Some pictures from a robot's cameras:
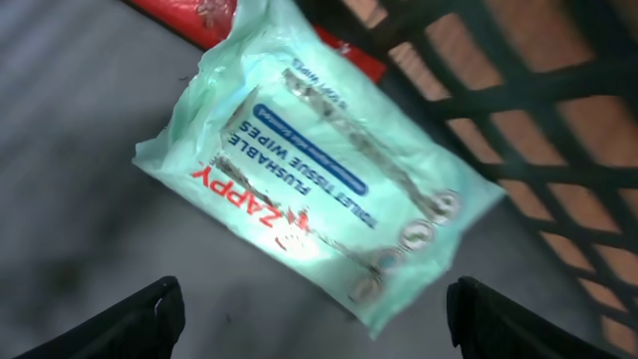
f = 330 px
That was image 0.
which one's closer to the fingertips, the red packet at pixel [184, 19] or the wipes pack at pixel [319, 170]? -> wipes pack
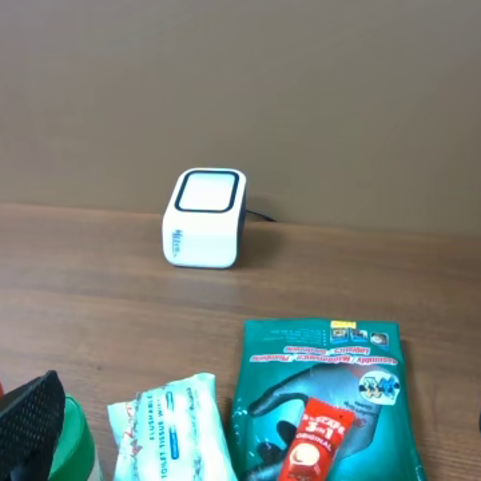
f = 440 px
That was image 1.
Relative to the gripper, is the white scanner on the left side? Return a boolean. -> true
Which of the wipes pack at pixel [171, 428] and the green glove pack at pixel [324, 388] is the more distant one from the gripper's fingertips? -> green glove pack
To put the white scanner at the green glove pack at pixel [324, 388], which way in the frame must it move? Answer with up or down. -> down
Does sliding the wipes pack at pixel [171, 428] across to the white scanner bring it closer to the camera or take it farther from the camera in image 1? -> farther
